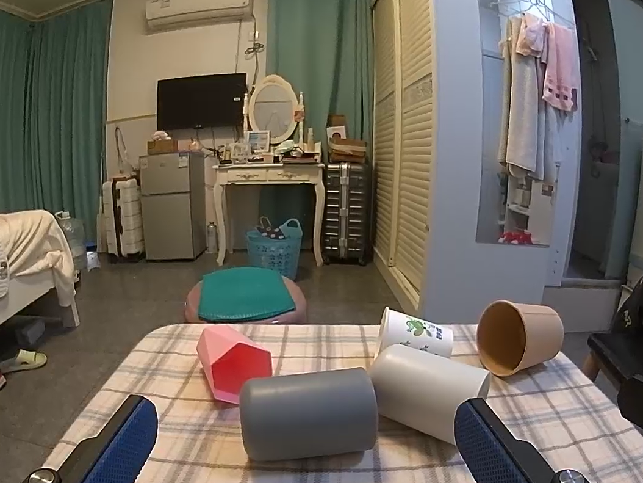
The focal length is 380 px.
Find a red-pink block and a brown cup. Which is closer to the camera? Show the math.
Red-pink block: at (232, 360), depth ≈ 34.4 cm
Brown cup: at (517, 335), depth ≈ 41.8 cm
Compare the depths: 34.4 < 41.8
Closer: red-pink block
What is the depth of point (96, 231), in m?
2.94
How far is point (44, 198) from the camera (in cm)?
290.9
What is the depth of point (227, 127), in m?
2.67
